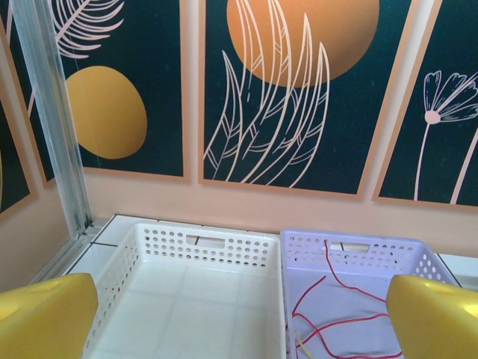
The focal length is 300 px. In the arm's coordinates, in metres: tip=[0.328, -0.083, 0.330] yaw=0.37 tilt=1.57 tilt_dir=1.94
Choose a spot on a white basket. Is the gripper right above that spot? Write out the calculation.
White basket: at (219, 277)
Spot straight below the gripper: below the picture
Error right in the picture ≈ -0.008 m
Error up in the picture ≈ 0.319 m
Picture right, in the arm's axes = (cos(yaw), sin(yaw)) = (cos(0.37), sin(0.37)) = (0.932, 0.362)
Picture up, in the arm's axes = (-sin(yaw), cos(yaw)) = (-0.362, 0.932)
Move = error right × picture right + error up × picture up = -0.008 × (0.932, 0.362) + 0.319 × (-0.362, 0.932) = (-0.123, 0.294) m
Goal = tip + move = (0.328, -0.083) + (-0.123, 0.294) = (0.205, 0.211) m
Length of the move = √((-0.123)² + 0.294²) = 0.319 m
Lined up (within 0.02 m)? 0.319 ≥ 0.02, so no
